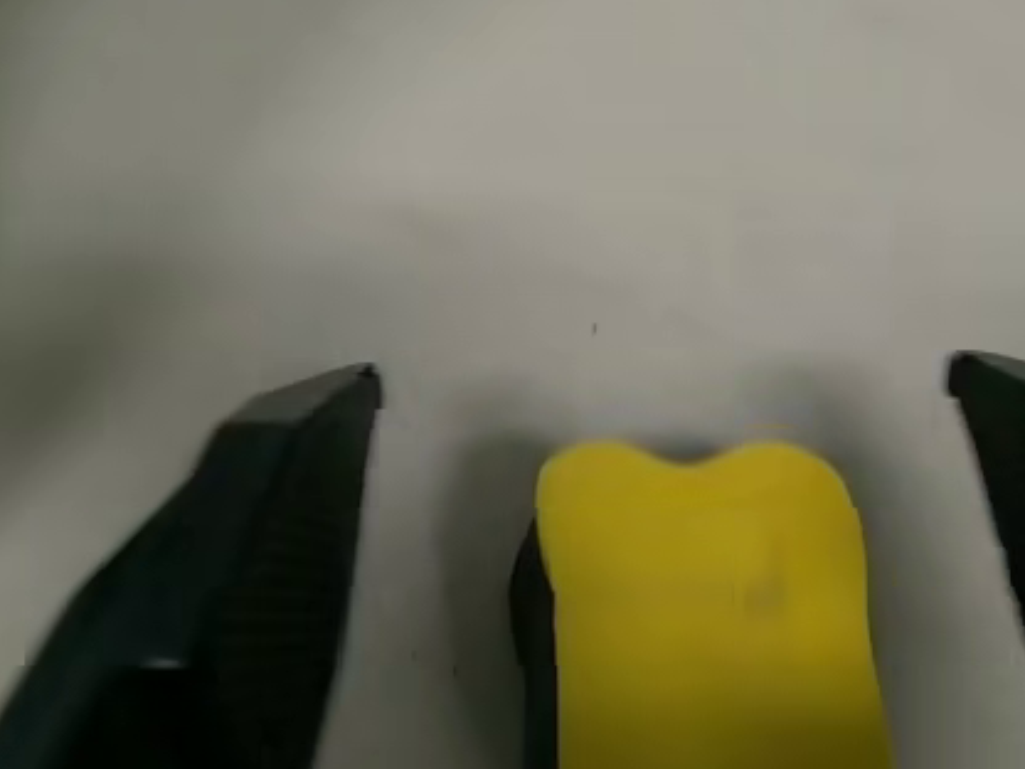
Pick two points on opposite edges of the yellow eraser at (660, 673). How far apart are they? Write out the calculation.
Actual span ≈ 3.6 cm
Endpoints: (526, 679), (875, 665)
Apparent span = √((875 − 526)² + (679 − 665)²) = 349 px
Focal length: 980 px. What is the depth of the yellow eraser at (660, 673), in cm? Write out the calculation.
Distance = focal length × actual span / apparent span = 980 × 3.6 / 349 = 10.1 cm
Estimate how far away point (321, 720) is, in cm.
8.4
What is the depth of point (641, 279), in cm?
14.3
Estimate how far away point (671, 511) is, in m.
0.104
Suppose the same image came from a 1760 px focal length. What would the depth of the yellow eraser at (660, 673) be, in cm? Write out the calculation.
Distance = focal length × actual span / apparent span = 1760 × 3.6 / 349 = 18.2 cm
